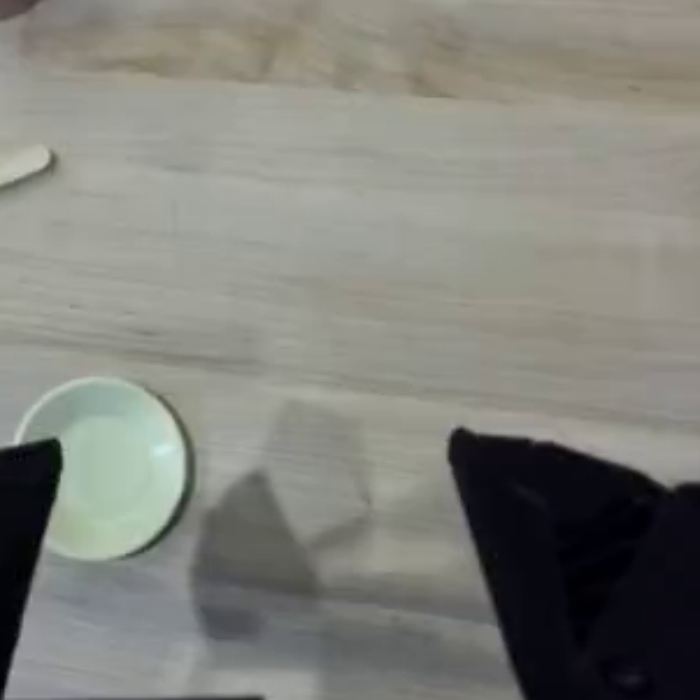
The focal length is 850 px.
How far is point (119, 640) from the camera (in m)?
0.367
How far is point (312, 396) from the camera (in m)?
0.370
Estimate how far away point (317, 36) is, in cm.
39.5
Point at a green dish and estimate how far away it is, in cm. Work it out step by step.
Pixel: (126, 452)
Opposite edges: (83, 380), (134, 552)
Size in pixels = √((134 − 83)² + (552 − 380)²) = 179 px
Real size ≈ 7.8 cm
Distance from the camera = focal length × real size ÷ size in pixels = 850 × 7.8 ÷ 179 = 37.0 cm
